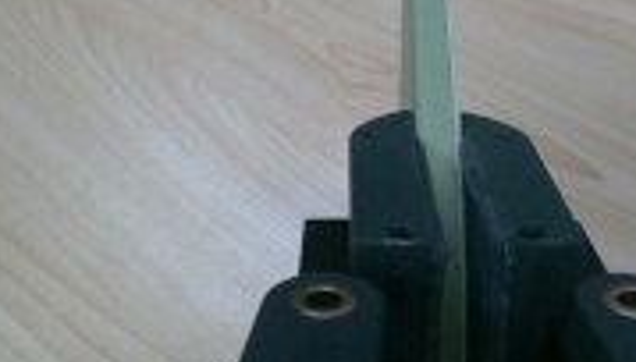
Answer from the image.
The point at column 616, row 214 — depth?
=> 28.3 cm
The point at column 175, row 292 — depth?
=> 30.4 cm
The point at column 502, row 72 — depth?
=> 32.1 cm
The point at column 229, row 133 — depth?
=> 33.5 cm
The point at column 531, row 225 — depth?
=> 8.0 cm
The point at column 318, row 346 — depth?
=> 6.8 cm
